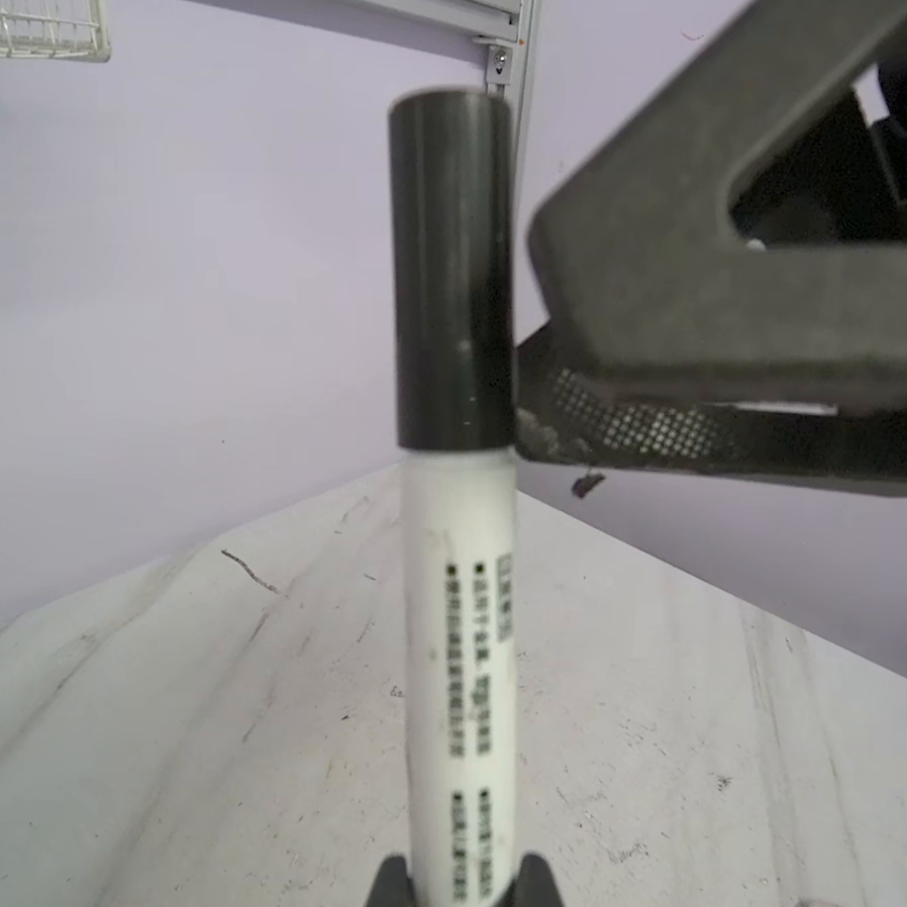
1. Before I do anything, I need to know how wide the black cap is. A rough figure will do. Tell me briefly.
The black cap has a width of 1 centimeter.
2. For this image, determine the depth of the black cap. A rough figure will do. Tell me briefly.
Seen from the camera, the black cap lies at a depth of 7 centimeters.
